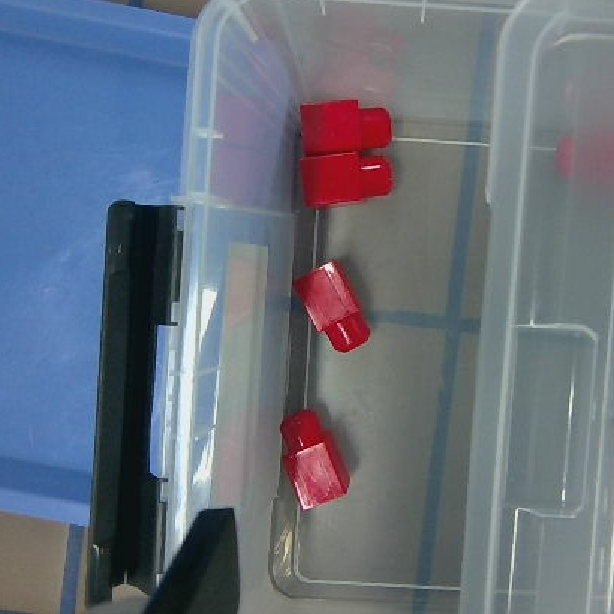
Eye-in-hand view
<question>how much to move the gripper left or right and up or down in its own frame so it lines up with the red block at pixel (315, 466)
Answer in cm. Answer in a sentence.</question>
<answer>It's 6.2 cm to the left and 9.6 cm down in the gripper's frame.</answer>
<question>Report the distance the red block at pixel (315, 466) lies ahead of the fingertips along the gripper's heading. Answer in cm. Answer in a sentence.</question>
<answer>For the fingertips to be even with the red block at pixel (315, 466), the arm must advance 26.7 cm.</answer>
